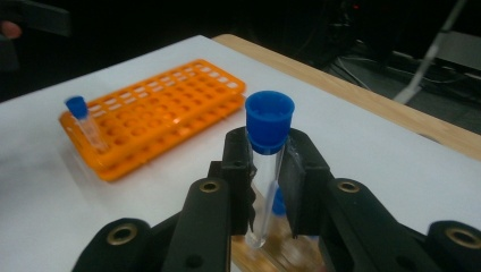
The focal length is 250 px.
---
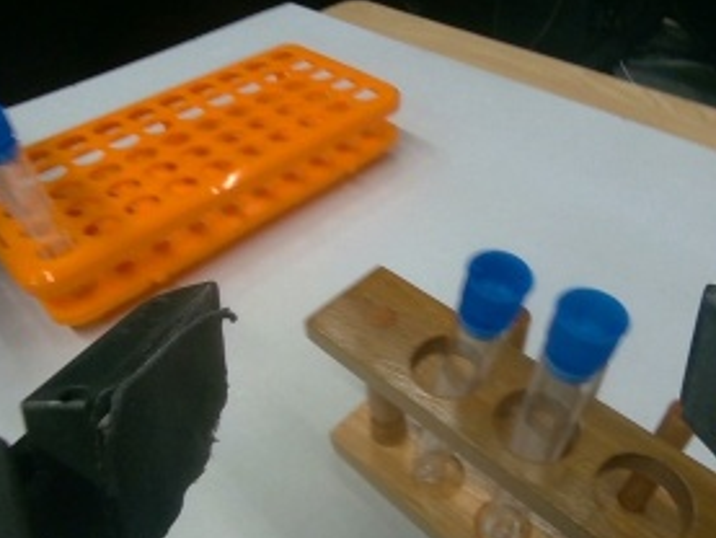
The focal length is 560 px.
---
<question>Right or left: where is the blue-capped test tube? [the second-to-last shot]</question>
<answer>left</answer>
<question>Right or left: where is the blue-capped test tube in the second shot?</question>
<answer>right</answer>
